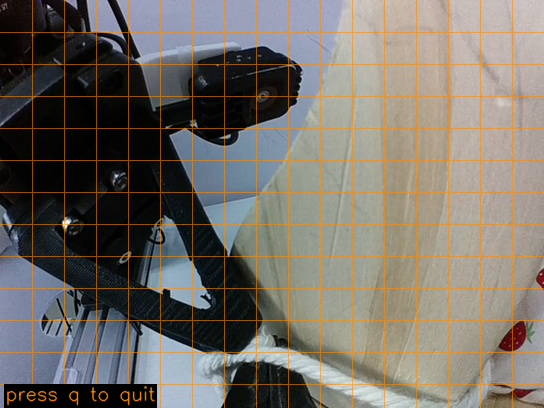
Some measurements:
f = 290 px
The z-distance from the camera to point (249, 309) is 8 centimetres.
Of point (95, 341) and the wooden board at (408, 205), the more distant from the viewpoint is point (95, 341).
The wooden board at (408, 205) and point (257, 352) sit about 6 centimetres from each other.
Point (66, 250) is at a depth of 7 centimetres.
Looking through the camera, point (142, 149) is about 9 centimetres away.
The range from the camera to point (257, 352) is 8 centimetres.
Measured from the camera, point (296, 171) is 6 centimetres away.
